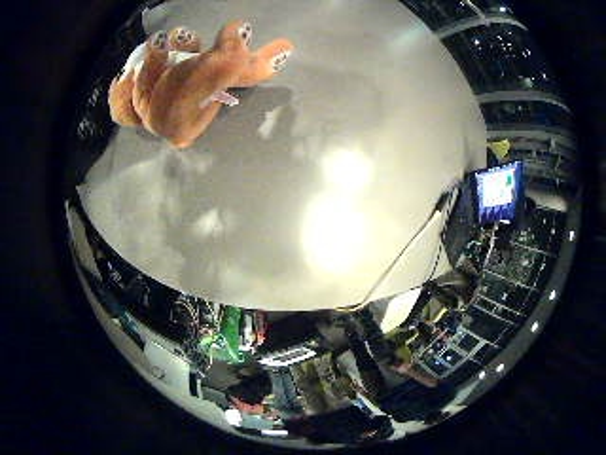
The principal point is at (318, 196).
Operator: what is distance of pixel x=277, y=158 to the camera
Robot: 151 millimeters.
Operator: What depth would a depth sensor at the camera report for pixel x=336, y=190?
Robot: 181 millimeters.
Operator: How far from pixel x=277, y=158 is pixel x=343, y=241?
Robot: 142 millimeters.
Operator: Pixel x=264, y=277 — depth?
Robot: 160 millimeters.
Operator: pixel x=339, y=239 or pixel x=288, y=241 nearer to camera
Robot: Pixel x=288, y=241.
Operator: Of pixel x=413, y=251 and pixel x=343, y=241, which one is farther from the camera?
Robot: Pixel x=413, y=251.
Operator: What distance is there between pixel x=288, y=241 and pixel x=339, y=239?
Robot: 72 millimeters.
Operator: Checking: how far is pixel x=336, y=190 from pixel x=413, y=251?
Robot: 253 millimeters.
